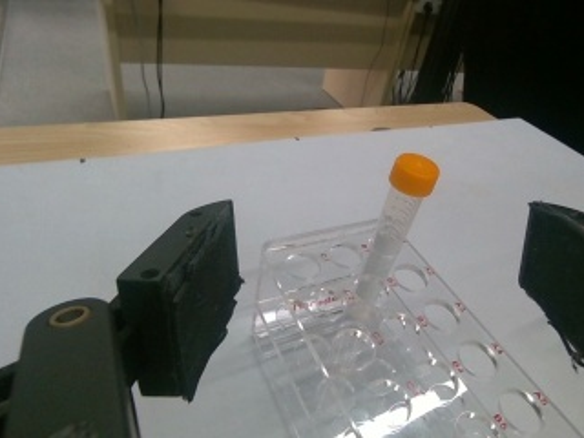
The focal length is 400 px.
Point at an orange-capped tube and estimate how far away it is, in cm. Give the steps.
Location: (413, 177)
Opposite edges: (364, 299), (422, 155)
Size in pixels = sqrt((422 - 364)^2 + (299 - 155)^2) = 155 px
Actual size ≈ 7.1 cm
Distance from the camera = focal length * actual size / size in pixels = 400 * 7.1 / 155 = 18.3 cm
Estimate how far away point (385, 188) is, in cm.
38.7
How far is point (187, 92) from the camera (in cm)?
205.0
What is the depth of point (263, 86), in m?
2.315
